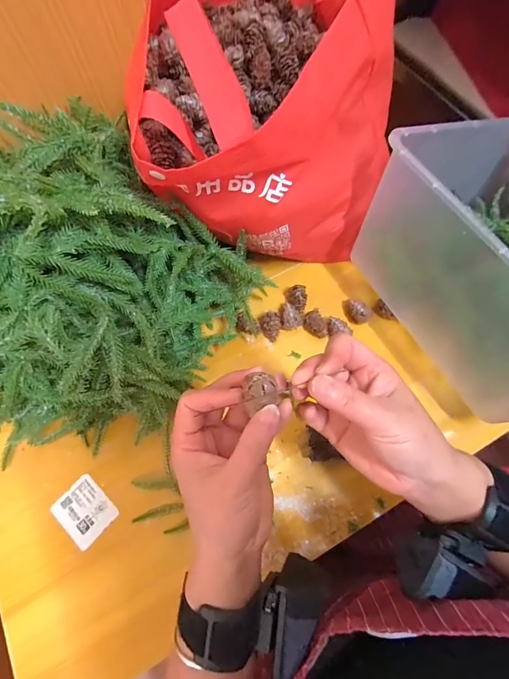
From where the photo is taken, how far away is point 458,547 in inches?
9.08

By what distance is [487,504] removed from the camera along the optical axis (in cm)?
22.3

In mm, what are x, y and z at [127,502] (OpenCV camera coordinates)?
(-134, 171, 363)

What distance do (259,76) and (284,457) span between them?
407mm

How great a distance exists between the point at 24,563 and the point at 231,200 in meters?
0.41

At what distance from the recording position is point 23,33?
15.46 inches

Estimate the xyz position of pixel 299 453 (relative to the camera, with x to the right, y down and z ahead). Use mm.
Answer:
(49, 125, 379)

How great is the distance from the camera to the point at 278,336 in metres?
0.43

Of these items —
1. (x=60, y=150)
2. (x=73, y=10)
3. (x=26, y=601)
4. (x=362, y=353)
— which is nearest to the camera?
(x=362, y=353)

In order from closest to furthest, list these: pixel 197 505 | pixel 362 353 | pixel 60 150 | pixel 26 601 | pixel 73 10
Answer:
pixel 197 505 → pixel 362 353 → pixel 60 150 → pixel 26 601 → pixel 73 10

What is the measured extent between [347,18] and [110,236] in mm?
251

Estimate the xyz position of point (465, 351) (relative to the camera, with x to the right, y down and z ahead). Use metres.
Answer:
(0.247, 0.015, 0.404)

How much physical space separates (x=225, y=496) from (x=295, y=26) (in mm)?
476

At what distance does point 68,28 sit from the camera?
16.05 inches

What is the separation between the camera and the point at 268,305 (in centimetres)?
44.6

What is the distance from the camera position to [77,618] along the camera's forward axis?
0.33 meters

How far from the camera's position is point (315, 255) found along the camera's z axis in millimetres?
439

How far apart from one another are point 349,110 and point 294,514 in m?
0.40

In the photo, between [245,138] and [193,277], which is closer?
[245,138]

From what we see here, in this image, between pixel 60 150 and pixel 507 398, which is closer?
pixel 60 150

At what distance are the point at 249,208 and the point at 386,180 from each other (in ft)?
0.47

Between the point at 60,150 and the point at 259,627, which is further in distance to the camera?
the point at 60,150

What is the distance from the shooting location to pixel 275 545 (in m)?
0.35
